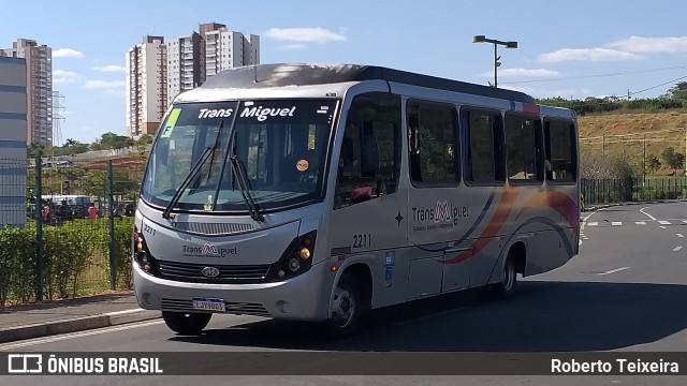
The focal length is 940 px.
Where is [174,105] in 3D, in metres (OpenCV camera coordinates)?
(-2.06, -1.06, 11.38)

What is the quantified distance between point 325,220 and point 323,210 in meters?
0.11

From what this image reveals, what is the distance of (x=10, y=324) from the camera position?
38.9 feet

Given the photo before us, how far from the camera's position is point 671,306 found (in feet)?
48.1

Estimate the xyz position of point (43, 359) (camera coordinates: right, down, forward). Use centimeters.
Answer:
(-316, 176, 985)

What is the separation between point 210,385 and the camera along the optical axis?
27.6 feet

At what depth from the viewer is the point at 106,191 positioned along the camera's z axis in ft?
51.3

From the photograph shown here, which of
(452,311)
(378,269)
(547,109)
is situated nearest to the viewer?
(378,269)

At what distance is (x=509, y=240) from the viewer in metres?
15.3

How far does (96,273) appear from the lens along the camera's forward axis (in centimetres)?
1557

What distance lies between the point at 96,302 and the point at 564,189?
8675 millimetres

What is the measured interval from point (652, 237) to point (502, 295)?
67.1ft

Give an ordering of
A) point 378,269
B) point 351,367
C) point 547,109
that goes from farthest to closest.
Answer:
point 547,109 > point 378,269 > point 351,367

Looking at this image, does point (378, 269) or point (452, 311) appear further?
point (452, 311)

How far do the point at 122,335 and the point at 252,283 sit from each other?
98.4 inches

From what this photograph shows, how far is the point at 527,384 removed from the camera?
8.67m

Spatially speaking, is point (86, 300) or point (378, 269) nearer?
point (378, 269)

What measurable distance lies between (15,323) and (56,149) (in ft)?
145

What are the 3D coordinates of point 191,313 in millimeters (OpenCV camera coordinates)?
(-1790, 1424, 11023)

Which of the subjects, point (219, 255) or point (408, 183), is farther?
point (408, 183)

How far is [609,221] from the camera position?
157 feet

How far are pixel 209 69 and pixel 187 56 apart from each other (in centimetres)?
376

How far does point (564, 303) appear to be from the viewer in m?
14.9
